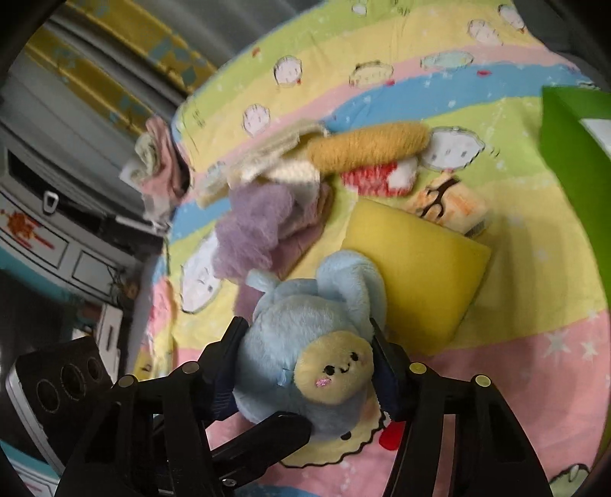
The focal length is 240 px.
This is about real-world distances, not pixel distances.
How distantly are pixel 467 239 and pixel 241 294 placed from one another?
0.731 ft

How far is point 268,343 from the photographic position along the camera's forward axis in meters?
0.089

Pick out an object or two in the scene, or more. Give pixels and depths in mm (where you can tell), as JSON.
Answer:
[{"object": "white drawer cabinet", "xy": [57, 244]}, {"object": "pastel cartoon-print quilt", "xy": [438, 88], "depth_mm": 217}]

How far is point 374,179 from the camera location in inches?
7.59

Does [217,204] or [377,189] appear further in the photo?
[217,204]

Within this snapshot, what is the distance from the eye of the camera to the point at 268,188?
0.202m

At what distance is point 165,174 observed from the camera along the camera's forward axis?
598 millimetres

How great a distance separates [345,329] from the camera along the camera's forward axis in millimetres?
90

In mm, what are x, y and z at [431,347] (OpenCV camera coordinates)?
(75, 51, 118)

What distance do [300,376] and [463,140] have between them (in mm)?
246

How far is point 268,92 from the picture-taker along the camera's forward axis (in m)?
0.429

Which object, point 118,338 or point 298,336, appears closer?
point 298,336

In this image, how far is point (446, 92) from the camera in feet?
0.675

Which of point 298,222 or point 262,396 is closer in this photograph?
point 262,396

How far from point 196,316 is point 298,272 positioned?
187mm

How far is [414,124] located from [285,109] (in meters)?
0.378

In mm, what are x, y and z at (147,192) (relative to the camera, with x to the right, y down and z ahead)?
(-504, -223, 616)

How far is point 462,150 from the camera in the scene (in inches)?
6.69
